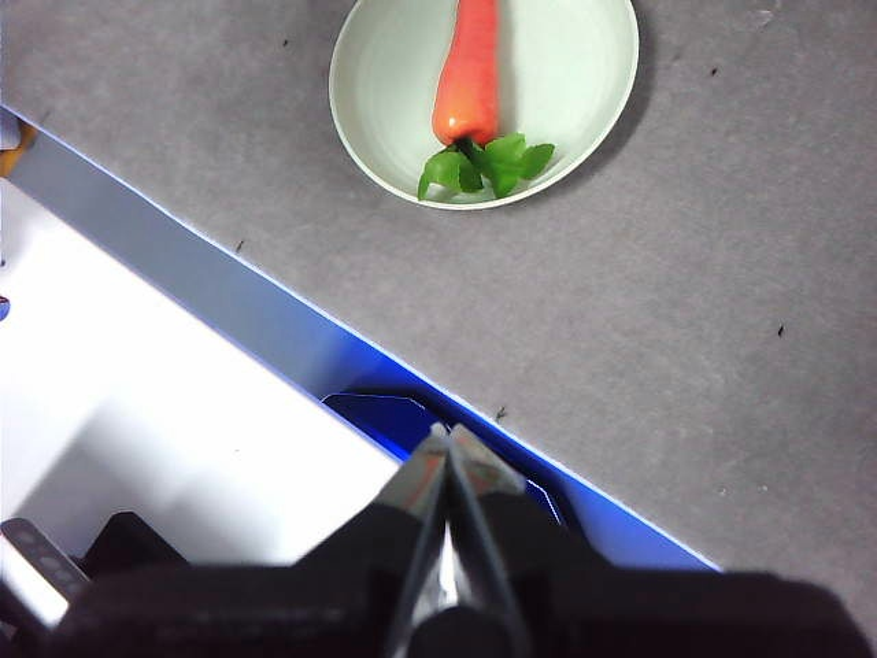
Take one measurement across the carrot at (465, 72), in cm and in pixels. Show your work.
Actual size ≈ 3.4 cm
Edges: (441, 72), (496, 72)
Size in pixels = 496 − 441 = 55 px
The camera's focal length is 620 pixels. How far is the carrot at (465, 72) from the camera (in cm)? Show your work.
Depth = focal length × actual size / size in pixels = 620 × 3.4 / 55 = 38.3 cm
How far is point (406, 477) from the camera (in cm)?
10.5
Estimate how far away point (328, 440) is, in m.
0.411
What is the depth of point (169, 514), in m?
0.407
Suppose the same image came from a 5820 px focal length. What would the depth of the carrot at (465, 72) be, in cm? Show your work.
Depth = focal length × actual size / size in pixels = 5820 × 3.4 / 55 = 359.8 cm
